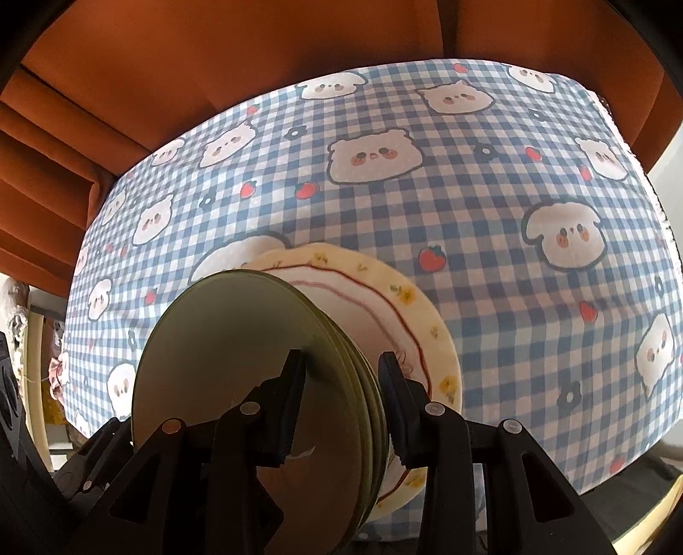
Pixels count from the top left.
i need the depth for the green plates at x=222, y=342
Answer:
approximately 12.2 centimeters
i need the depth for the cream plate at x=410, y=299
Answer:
approximately 16.0 centimeters
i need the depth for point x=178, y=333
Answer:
approximately 11.4 centimeters
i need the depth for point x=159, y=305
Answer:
approximately 26.4 centimeters
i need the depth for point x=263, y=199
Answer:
approximately 26.9 centimeters
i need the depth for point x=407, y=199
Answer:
approximately 22.8 centimeters
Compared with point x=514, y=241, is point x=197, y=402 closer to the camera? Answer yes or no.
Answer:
yes
